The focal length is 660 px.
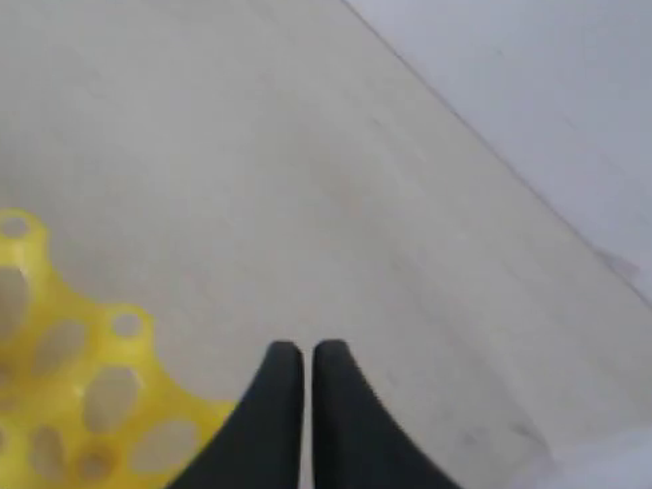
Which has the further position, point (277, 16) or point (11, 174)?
point (277, 16)

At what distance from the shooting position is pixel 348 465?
0.079m

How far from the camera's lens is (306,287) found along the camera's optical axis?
1.018 feet

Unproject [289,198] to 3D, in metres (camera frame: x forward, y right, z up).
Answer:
(0.335, -0.019, 0.024)

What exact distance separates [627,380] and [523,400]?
2.86 inches

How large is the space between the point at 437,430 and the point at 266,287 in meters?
0.099

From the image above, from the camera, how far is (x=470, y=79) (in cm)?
37.8

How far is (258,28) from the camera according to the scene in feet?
1.290

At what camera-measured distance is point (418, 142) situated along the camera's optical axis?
1.282ft

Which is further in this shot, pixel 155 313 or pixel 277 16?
pixel 277 16

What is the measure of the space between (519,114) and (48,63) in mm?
250

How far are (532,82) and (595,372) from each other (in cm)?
15.6

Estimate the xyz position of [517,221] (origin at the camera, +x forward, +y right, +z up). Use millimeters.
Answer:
(387, 112, 14)

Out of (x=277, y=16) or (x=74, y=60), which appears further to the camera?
(x=277, y=16)

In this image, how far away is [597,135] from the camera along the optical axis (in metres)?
0.345

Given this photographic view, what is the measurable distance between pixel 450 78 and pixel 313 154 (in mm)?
100

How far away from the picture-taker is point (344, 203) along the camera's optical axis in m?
0.347

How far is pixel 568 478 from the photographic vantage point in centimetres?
31.1

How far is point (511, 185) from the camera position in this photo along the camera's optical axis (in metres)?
0.399

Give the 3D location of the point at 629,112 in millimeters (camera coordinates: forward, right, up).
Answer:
(327, 150, 65)

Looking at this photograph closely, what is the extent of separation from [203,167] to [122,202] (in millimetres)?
46
